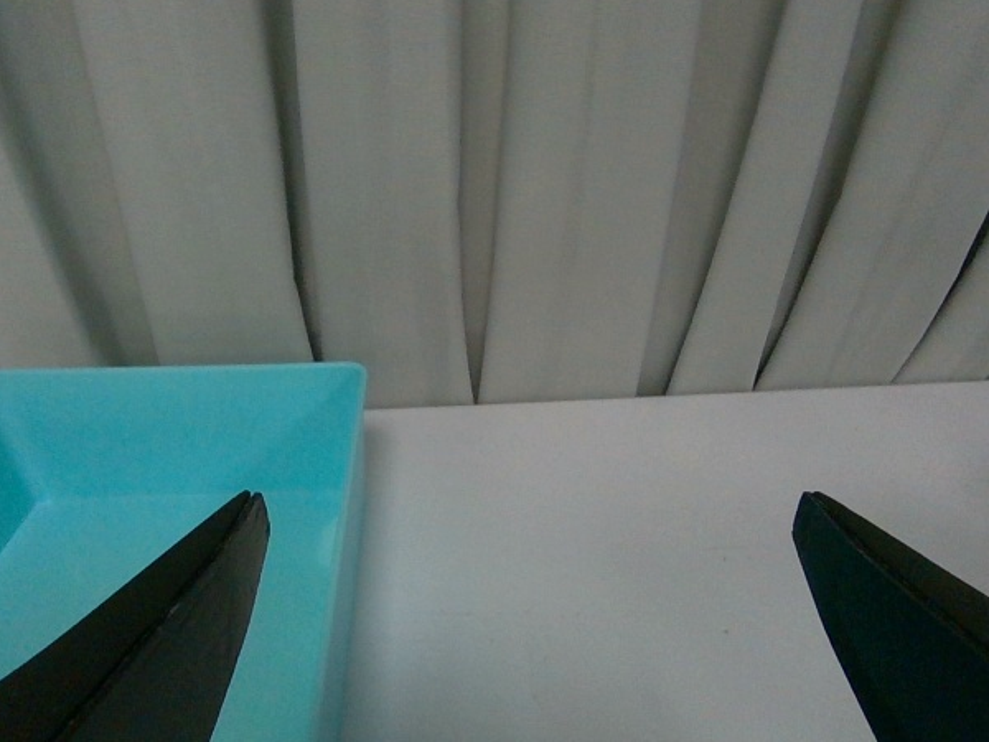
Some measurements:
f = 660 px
Measured left/right from the fingertips, the turquoise plastic tray @ (71, 474) sits 273 millimetres left.
The forward offset of the turquoise plastic tray @ (71, 474) from the gripper's fingertips along the approach axis is 267 millimetres.
